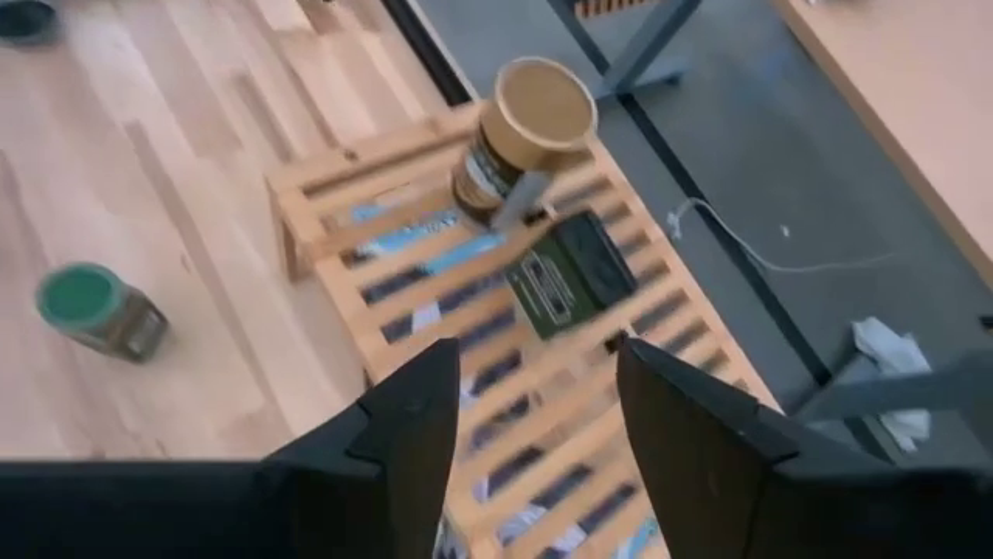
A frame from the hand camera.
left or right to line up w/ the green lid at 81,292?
left
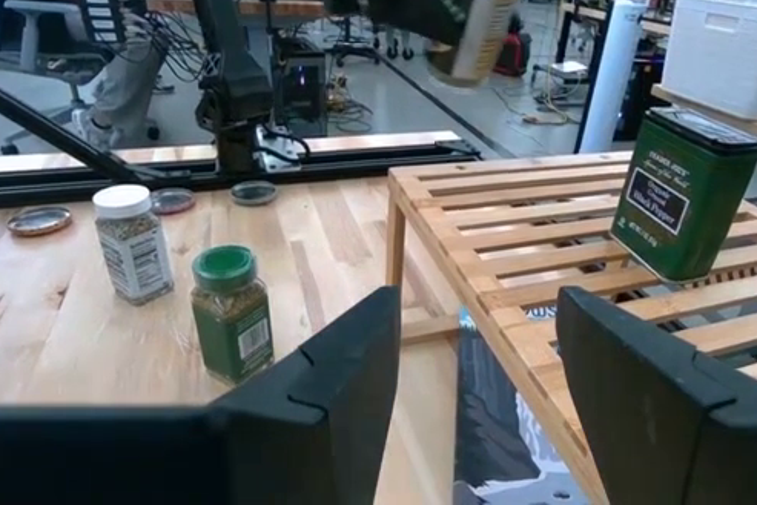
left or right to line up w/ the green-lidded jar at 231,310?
left
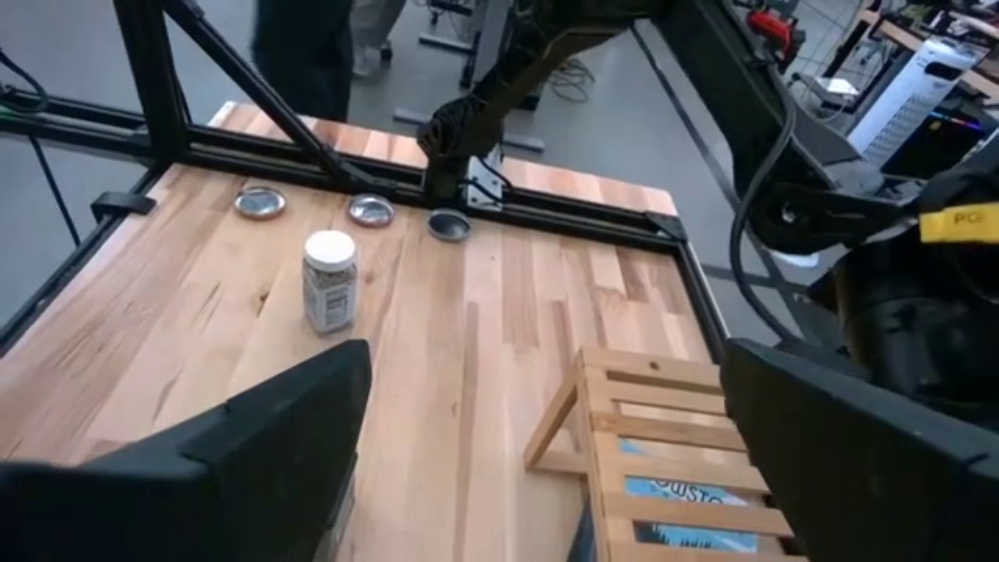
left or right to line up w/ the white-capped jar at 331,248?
left
